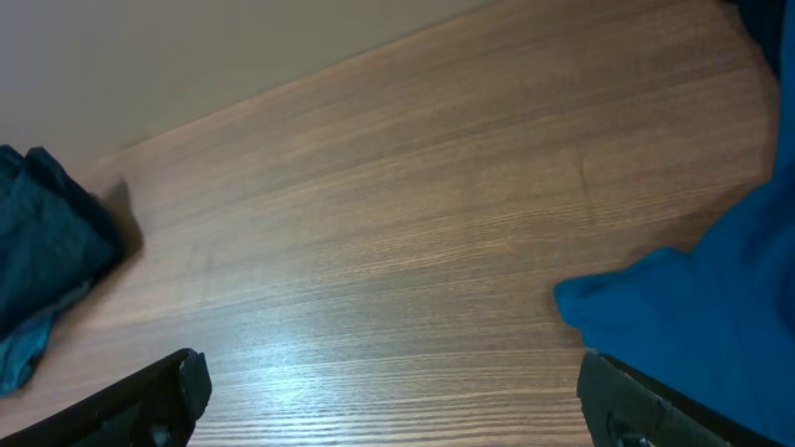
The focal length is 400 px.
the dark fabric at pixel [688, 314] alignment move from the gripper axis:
Right: 0.195 m, down: 0.095 m
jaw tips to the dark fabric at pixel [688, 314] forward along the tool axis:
0.145 m
